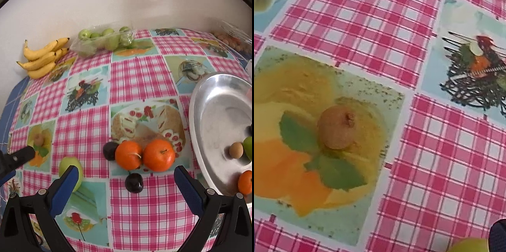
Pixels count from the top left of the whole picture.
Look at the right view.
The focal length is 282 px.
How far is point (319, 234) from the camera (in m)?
0.164
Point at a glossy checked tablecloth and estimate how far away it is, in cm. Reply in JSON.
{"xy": [457, 162], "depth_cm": 19.4}
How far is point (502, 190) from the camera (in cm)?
19.4
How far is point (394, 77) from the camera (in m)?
0.206
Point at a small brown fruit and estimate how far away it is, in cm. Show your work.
Location: (336, 129)
Opposite edges: (336, 104), (336, 150)
Apparent span = 150 − 104 = 46 px
Actual span ≈ 2.7 cm
Distance from the camera = focal length × actual span / apparent span = 282 × 2.7 / 46 = 16.6 cm
